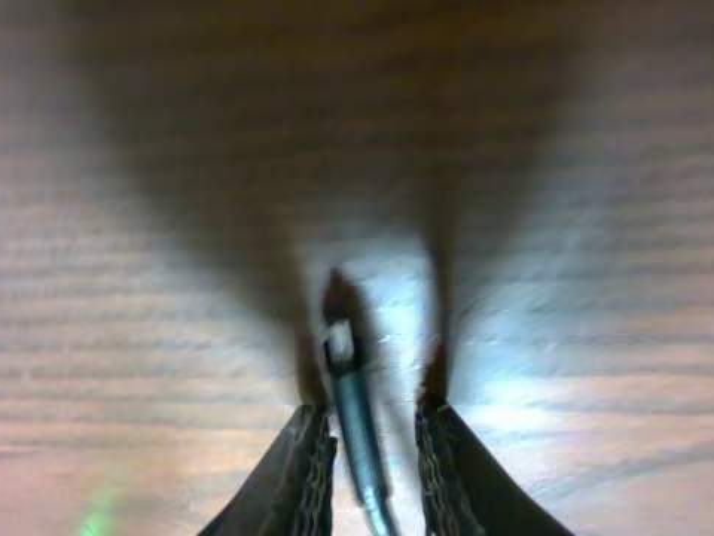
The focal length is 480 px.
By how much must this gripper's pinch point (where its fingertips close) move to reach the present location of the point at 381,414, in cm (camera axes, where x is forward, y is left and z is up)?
(0.2, -0.4, 0.5)

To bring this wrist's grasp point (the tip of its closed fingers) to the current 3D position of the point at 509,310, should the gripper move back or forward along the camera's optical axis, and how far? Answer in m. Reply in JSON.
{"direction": "back", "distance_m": 0.019}

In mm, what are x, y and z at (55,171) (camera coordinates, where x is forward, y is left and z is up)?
(62, 39, 12)

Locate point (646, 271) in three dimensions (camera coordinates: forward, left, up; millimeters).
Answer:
(69, -42, -1)

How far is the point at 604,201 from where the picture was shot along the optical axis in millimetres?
61

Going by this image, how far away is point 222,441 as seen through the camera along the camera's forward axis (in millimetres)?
108

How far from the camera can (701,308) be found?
0.07 metres

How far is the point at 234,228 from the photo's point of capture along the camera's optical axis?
0.07m

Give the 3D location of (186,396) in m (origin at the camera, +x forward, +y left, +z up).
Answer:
(0.096, 0.034, -0.026)

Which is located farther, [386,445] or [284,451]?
[386,445]

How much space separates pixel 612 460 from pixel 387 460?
5.0 centimetres

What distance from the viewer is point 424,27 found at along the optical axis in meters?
0.05

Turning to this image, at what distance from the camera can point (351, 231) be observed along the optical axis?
0.07 metres

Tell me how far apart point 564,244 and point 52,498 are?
0.483 ft

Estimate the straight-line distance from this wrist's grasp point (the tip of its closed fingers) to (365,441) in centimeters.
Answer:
0.4

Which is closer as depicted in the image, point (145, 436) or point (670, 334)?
point (670, 334)

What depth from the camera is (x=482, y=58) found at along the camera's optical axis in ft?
0.17

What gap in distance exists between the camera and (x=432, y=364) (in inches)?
3.36

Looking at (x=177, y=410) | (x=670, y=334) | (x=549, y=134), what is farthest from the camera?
(x=177, y=410)

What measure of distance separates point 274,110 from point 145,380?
6.3 centimetres

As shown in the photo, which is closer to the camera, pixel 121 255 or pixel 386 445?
pixel 121 255

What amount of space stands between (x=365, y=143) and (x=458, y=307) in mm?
31

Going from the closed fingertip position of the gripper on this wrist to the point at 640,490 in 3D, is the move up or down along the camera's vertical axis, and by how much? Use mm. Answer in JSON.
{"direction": "down", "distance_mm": 19}

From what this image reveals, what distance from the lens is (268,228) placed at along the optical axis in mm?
67

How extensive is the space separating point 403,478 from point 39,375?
8.1 cm

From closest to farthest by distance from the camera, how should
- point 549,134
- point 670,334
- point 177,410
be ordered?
point 549,134 < point 670,334 < point 177,410

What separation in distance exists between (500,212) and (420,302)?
20mm
